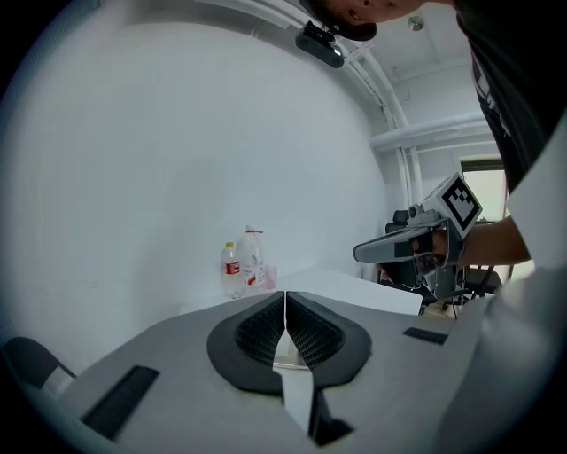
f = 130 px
Prompt: What distance is the spot at pixel x=201, y=177 from the camera at?
A: 81.9 cm B: 45.4 cm
Response: B

Prompt: the spot at pixel x=383, y=230 vs the spot at pixel x=362, y=160, which is further away
A: the spot at pixel x=362, y=160 B: the spot at pixel x=383, y=230
Response: B

Prompt: delta depth the spot at pixel x=397, y=139 vs the spot at pixel x=275, y=242?
A: 18.1 cm B: 11.2 cm C: 47.8 cm D: 29.4 cm
Response: C

